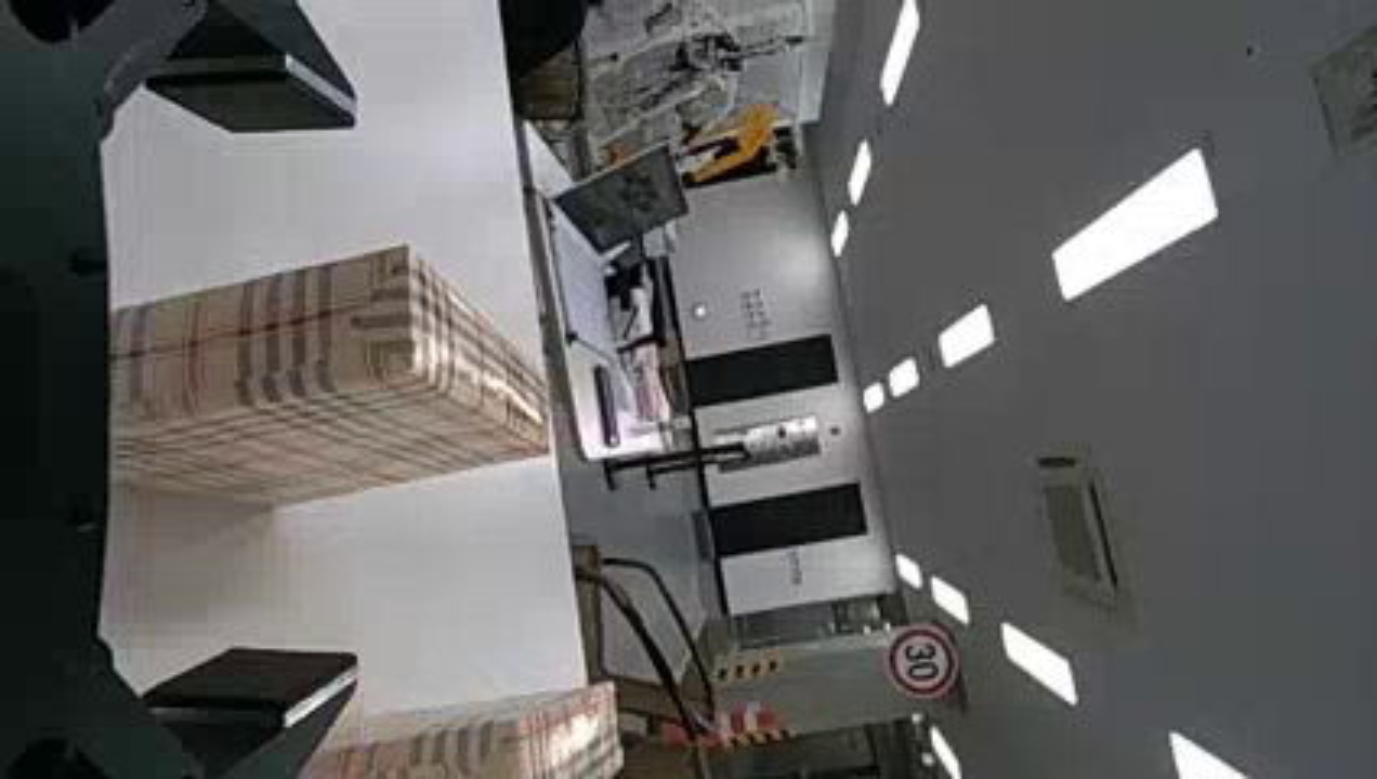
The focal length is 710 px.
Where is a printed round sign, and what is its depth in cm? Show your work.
Position in the image: (923, 663)
Endpoints: (922, 624), (922, 696)
Size in pixels = 696 - 624 = 72 px
Real size ≈ 45.1 cm
Depth = focal length * real size / size in pixels = 710 * 45.1 / 72 = 444.7 cm
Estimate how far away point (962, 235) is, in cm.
506.2
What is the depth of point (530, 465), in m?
0.57
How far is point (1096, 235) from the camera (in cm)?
322.1
